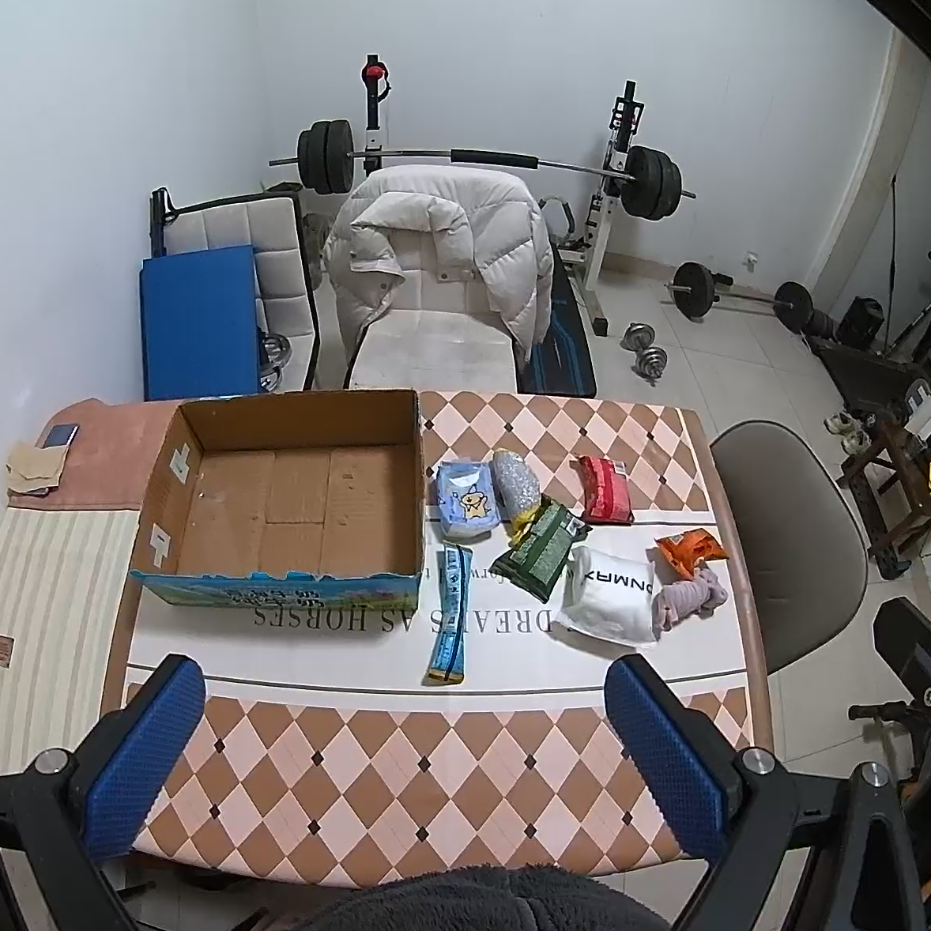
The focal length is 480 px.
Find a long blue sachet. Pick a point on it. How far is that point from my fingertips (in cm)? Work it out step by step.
Where the fingertips would meet: pixel (404, 640), depth ≈ 13.1 cm
Long blue sachet: pixel (450, 613), depth ≈ 54.1 cm
Forward = object depth - fingertip depth = 54.1 - 13.1 = 41.0 cm
Right of the fingertips ≈ 5.2 cm
Down from the fingertips ≈ 7.8 cm
Total distance = √(forward² + right² + down²) = √(41.0² + 5.2² + 7.8²) = 42.1 cm
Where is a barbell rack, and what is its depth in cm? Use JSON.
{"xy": [495, 159], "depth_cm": 144.4}
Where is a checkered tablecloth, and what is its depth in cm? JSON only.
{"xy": [401, 785], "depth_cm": 46.4}
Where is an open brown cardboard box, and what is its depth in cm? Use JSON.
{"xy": [281, 500], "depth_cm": 63.8}
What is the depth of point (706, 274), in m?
1.734
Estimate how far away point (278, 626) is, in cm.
55.9
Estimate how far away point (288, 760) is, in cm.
47.6
